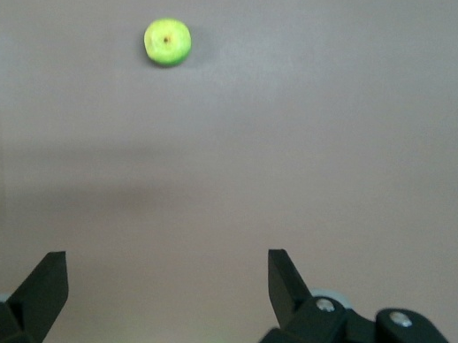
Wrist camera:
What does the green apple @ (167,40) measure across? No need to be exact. approx. 8 cm
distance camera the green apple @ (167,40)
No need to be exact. approx. 56 cm
